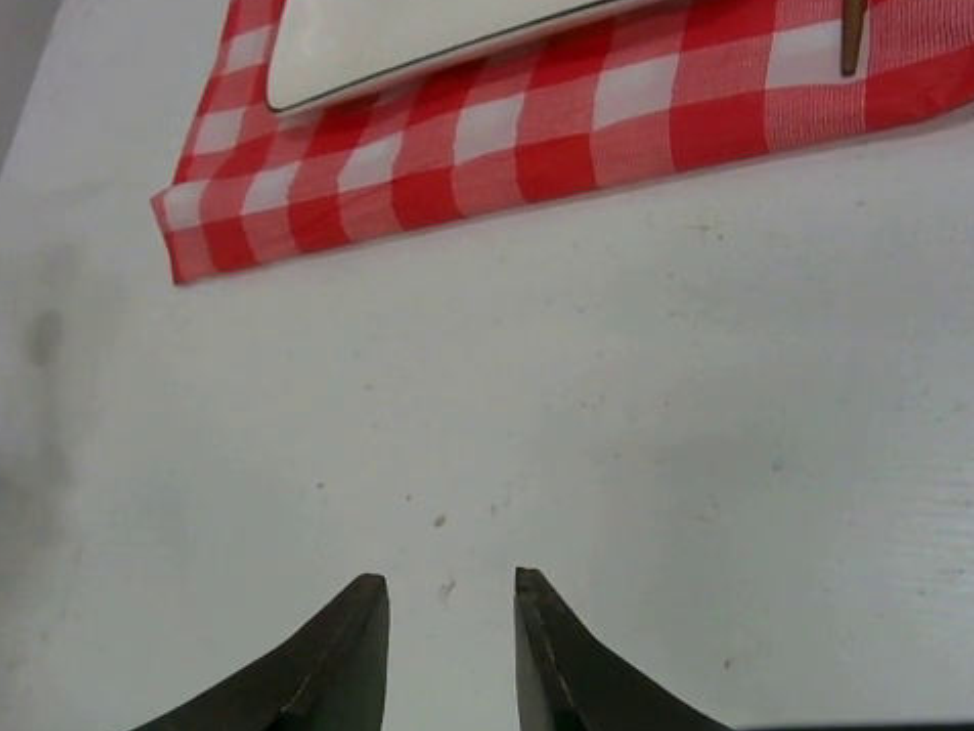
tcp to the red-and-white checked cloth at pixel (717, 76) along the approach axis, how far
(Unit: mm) 208 mm
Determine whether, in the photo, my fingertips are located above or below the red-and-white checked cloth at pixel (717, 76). below
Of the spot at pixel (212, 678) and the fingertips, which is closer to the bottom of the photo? the spot at pixel (212, 678)
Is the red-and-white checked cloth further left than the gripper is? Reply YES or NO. NO
